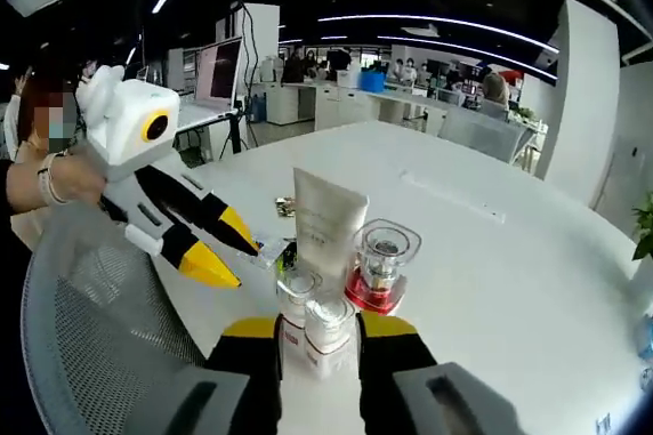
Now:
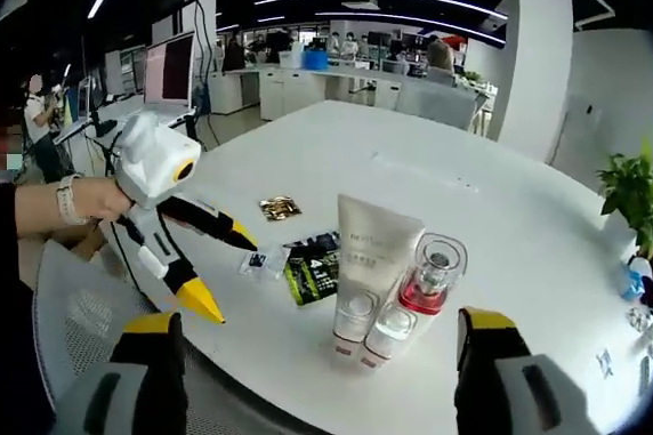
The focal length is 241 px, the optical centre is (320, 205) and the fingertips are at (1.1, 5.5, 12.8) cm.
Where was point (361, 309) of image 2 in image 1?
[301, 288]
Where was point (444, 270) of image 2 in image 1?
[391, 258]
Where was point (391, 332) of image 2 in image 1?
[323, 317]
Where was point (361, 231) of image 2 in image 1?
[312, 206]
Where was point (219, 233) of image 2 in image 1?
[207, 221]
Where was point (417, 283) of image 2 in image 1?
[362, 274]
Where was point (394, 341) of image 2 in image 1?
[327, 331]
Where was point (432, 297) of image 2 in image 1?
[379, 293]
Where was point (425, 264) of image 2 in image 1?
[368, 250]
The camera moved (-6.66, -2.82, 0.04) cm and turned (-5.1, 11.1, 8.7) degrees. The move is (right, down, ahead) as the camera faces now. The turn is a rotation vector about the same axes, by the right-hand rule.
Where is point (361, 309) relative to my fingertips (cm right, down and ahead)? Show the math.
Same point in image 1: (301, 288)
Lens distortion: small
Corrected for the turn = (301, 288) rotated by (5.1, -11.1, -8.7) degrees = (265, 272)
Disparity in x = 265 − 361 = -96 px
Pixels from centre = 265 − 320 = -55 px
Depth = (focal length × move right − pixels from centre × move ahead) / disparity = (241 × (-6.66) − (-55) × 0.04) / (-96) = (-1605.06 − (-2.2)) / (-96) = -1602.86 / (-96) = 16.7 cm
Right of the camera ≈ 3.1 cm
Down from the camera ≈ 7.9 cm
From the fingertips = (right, down, depth) − fingertips = (3.1, 7.9, 16.7) − (1.1, 5.5, 12.8) = (2.0, 2.4, 3.9) cm
Between the fingers? no
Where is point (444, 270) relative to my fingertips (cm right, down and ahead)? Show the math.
Same point in image 1: (391, 258)
Lens distortion: too large to triangulate
Depth by eye ≈ 14.1 cm
Right of the camera ≈ 8.3 cm
Down from the camera ≈ 4.3 cm
From the fingertips = (right, down, depth) − fingertips = (8.3, 4.3, 14.1) − (1.1, 5.5, 12.8) = (7.2, -1.2, 1.3) cm
Between the fingers? no
